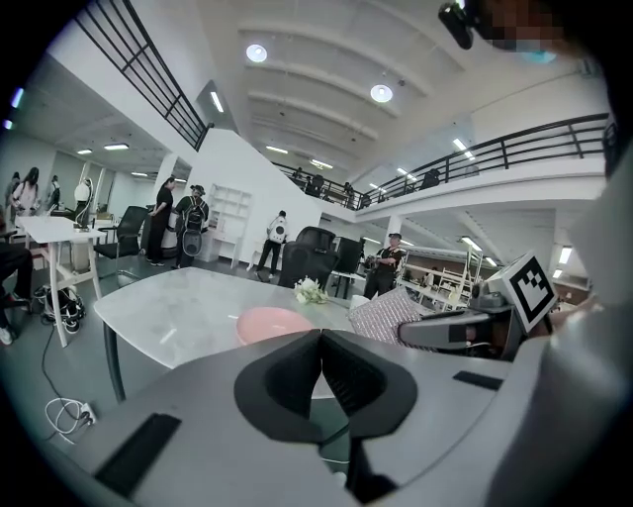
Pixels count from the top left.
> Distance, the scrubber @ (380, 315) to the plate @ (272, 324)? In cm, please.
about 42.1 cm
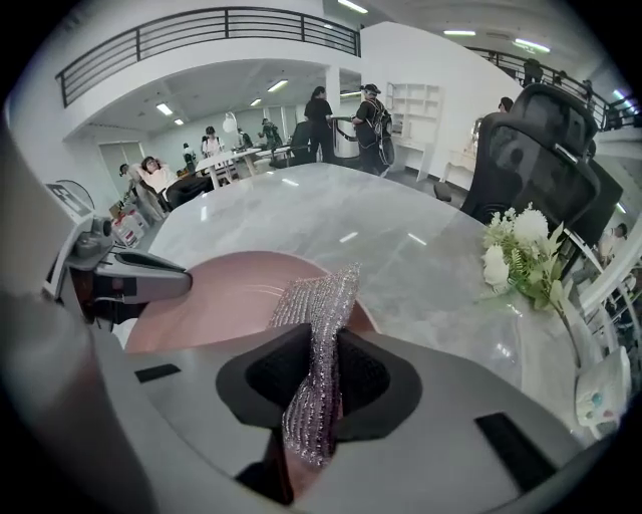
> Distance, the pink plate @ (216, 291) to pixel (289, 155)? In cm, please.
about 226.6 cm
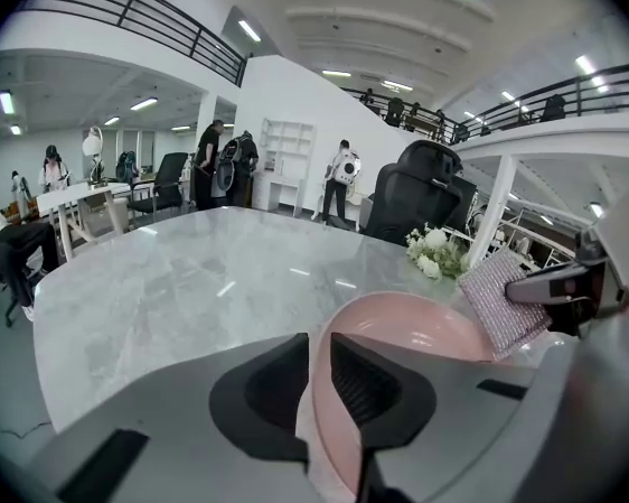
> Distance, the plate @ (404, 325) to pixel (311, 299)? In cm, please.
about 13.5 cm
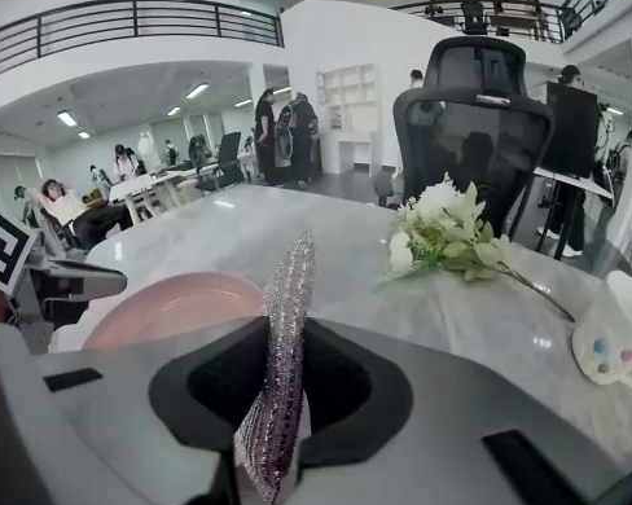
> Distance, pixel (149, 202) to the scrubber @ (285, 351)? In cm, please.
about 265.6 cm
